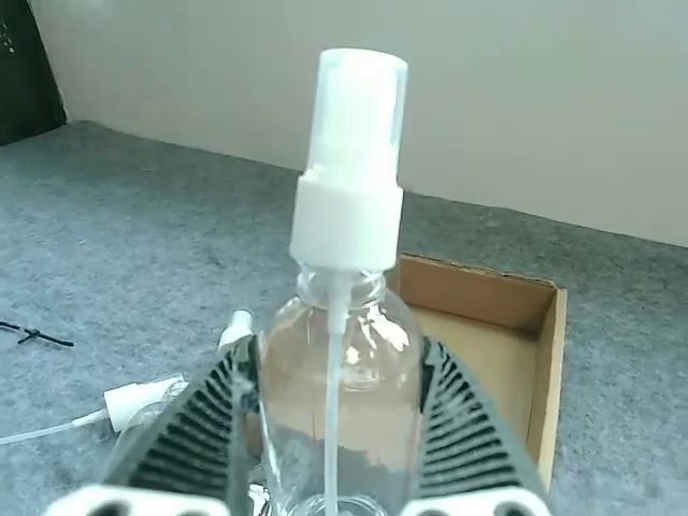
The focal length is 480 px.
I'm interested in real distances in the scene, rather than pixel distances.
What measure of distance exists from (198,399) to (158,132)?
0.614m

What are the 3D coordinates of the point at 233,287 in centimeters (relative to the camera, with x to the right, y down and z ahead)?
(-9.4, 2.2, 37.2)

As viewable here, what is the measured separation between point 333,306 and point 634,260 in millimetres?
379

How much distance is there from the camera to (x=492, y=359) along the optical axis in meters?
0.306

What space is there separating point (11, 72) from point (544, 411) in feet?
2.382

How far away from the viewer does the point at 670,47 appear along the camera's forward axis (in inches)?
13.80

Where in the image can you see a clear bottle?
[339, 388]

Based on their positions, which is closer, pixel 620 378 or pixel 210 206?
pixel 620 378

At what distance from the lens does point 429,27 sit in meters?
0.420

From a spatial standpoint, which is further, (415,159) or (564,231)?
(415,159)

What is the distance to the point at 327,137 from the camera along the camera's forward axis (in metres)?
0.092

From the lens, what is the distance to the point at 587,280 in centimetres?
37.7

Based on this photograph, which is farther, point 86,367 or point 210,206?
point 210,206

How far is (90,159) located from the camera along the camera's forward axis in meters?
0.580

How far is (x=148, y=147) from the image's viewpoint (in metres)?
0.613

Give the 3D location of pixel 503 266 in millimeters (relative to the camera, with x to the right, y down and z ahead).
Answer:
(120, 6, 393)

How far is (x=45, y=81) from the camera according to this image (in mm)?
656

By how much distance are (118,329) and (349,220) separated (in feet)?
0.970
